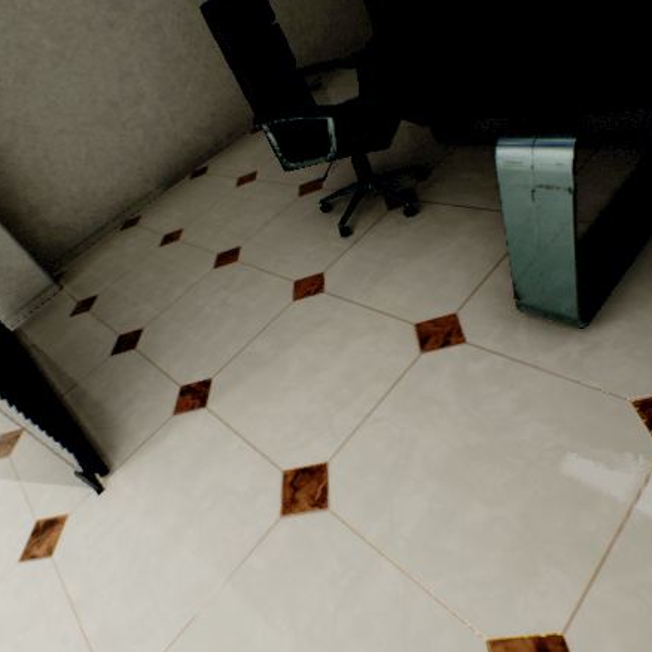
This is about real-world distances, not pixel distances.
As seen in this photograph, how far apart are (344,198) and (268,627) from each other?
2.21m

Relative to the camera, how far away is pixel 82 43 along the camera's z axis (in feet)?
11.1

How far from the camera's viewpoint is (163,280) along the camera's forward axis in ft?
9.55

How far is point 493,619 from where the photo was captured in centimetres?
112

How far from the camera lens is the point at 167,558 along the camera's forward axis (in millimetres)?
1522

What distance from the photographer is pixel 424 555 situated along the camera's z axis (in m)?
1.27

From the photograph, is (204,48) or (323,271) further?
(204,48)

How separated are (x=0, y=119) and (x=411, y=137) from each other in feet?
9.22

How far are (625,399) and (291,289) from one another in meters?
1.46

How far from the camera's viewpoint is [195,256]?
117 inches

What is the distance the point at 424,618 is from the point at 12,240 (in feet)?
10.8

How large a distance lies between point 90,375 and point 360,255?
154cm

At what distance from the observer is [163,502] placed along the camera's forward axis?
1690 millimetres

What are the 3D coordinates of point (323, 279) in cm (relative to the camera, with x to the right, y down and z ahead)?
(-2, -23, 232)

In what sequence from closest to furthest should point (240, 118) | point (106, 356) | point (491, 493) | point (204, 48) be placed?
1. point (491, 493)
2. point (106, 356)
3. point (204, 48)
4. point (240, 118)

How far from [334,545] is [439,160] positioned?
7.16 feet

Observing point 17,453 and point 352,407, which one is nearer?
point 352,407

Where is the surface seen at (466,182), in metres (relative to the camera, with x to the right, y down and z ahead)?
(0.72, -0.74, 2.48)

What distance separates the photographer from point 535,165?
1247mm

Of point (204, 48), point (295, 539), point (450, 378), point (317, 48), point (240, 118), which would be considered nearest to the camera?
point (295, 539)

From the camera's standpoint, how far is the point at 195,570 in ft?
4.79

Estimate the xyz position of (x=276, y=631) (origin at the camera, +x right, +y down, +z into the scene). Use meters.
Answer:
(-0.13, 0.80, 1.26)

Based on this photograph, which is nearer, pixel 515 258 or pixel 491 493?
pixel 491 493
